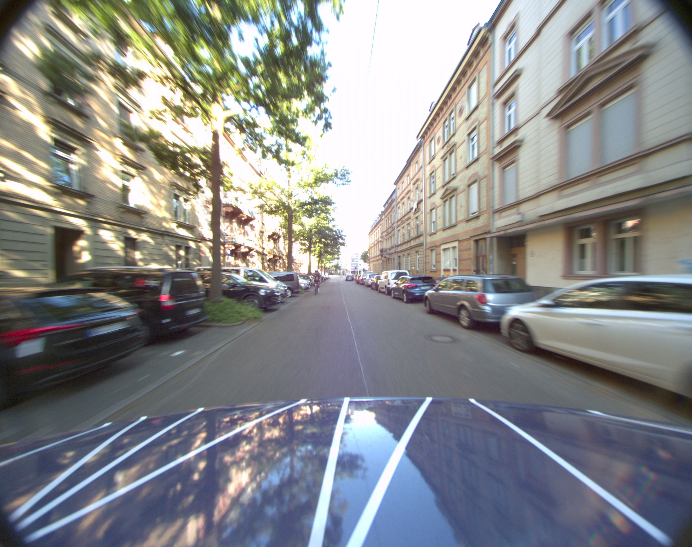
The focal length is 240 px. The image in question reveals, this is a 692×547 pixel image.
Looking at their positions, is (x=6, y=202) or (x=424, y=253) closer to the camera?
(x=6, y=202)

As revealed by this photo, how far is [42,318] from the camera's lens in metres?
3.08

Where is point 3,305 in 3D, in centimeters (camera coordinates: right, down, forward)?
(-420, 36, 297)

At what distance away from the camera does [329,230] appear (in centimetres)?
3241

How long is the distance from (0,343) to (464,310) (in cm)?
797

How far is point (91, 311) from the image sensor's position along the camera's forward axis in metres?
3.60

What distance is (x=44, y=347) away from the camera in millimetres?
2886

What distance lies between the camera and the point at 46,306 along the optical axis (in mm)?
3231

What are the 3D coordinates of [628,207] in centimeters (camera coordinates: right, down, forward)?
(786, -191, 679)

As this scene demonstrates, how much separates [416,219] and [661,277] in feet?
70.3

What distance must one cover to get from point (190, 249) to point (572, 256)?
876 inches

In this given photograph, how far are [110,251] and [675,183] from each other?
816 inches

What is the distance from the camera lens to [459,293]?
278 inches

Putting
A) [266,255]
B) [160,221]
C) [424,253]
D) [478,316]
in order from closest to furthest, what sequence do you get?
1. [478,316]
2. [160,221]
3. [424,253]
4. [266,255]

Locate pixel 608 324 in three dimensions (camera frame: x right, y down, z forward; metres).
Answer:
(3.50, 0.64, 3.25)

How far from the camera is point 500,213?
13.0m

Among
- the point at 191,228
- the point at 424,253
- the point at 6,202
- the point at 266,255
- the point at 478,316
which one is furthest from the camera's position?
the point at 266,255

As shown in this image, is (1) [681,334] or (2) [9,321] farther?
(2) [9,321]

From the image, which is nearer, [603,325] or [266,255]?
[603,325]

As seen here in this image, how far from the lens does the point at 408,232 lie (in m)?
30.8

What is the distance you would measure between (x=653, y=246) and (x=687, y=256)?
81 cm

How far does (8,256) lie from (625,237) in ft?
68.3

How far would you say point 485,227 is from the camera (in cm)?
1447
